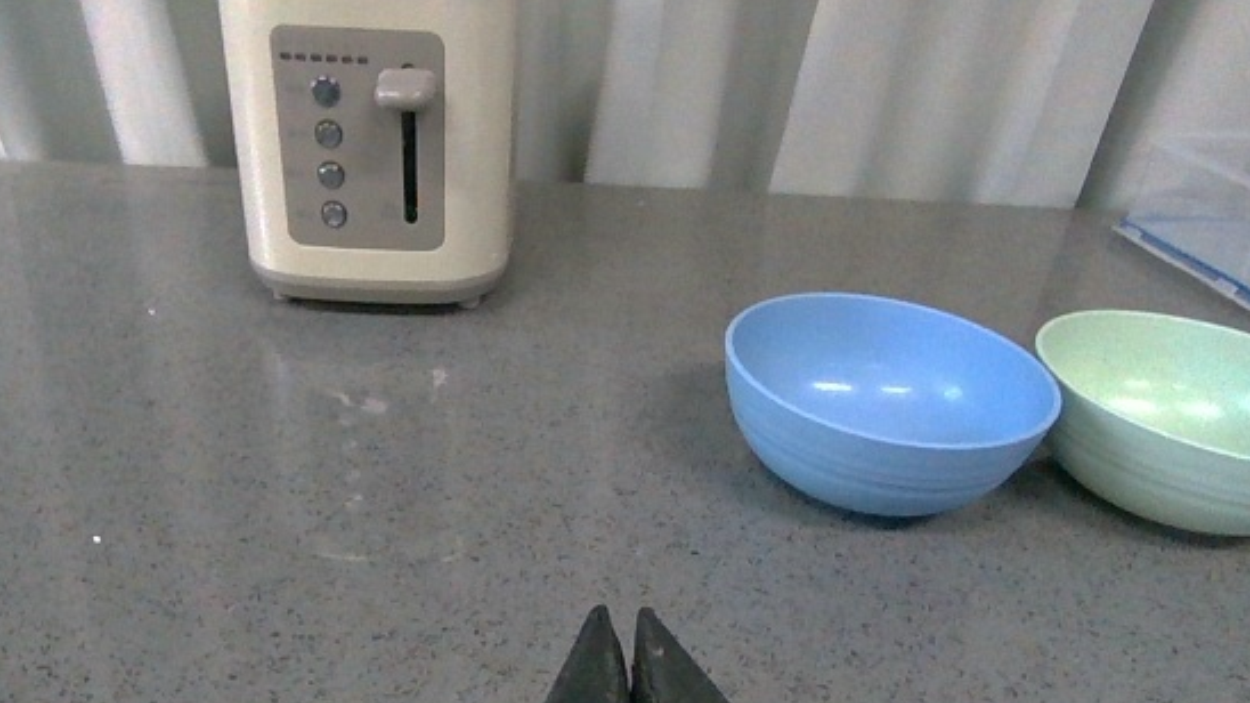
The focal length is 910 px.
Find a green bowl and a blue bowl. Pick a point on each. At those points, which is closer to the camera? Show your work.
Green bowl: pixel (1130, 437), depth ≈ 34.8 cm
Blue bowl: pixel (886, 407), depth ≈ 42.7 cm
Depths: 34.8 < 42.7
Answer: green bowl
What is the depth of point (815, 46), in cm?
70.9
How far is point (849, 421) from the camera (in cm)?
41.9
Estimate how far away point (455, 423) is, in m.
0.43
